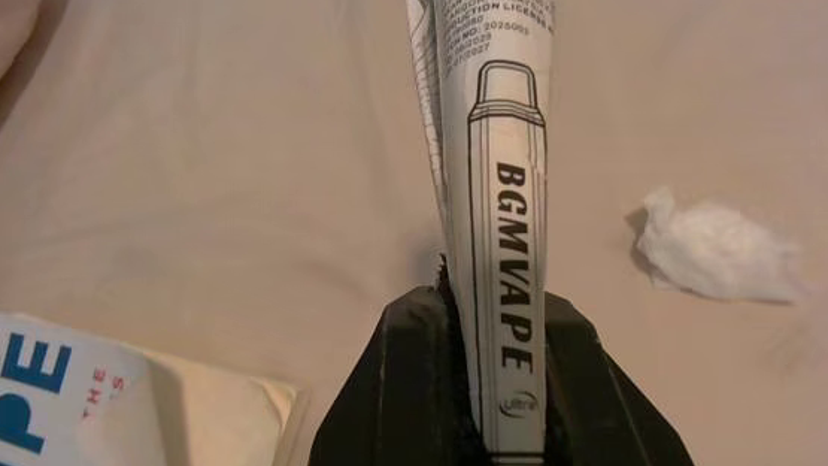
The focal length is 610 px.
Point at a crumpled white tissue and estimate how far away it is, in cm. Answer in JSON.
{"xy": [718, 250], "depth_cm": 26.1}
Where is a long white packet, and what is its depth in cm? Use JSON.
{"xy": [503, 123], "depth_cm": 7.1}
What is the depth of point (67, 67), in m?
0.459
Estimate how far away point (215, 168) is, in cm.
37.4
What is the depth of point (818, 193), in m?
0.276
